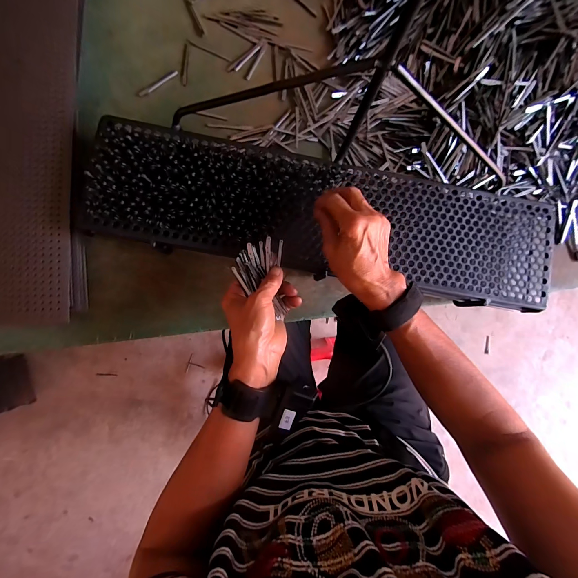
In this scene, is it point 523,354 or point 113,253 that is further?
point 523,354

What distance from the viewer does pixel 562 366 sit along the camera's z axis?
1.05m

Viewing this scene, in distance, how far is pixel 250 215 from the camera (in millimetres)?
350

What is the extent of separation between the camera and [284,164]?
1.191 feet

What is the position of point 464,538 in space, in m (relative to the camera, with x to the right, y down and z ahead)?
(0.124, 0.176, 0.206)

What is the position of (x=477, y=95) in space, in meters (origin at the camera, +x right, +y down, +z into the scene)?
(0.262, -0.268, 0.405)

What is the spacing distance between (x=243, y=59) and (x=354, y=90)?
0.18m

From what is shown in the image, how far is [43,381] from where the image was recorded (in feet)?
2.96

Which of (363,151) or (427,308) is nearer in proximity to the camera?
(363,151)

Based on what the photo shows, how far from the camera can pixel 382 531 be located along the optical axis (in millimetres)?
240

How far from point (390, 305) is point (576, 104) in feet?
1.34

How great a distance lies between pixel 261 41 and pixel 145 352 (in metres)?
0.89

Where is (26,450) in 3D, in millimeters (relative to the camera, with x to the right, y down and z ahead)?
(-811, 497, 901)

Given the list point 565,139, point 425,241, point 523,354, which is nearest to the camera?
point 425,241

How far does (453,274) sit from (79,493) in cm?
120.5

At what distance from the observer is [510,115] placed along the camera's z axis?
0.41 meters

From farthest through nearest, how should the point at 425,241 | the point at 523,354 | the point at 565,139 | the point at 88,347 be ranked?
the point at 523,354 > the point at 88,347 > the point at 565,139 > the point at 425,241

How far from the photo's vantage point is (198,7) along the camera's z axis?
1.478 feet

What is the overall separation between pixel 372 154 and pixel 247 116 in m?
0.20

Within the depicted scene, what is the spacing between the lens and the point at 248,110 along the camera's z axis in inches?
17.63

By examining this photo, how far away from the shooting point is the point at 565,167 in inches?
17.19

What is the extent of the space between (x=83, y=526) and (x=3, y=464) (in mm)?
308

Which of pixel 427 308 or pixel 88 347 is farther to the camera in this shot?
pixel 427 308
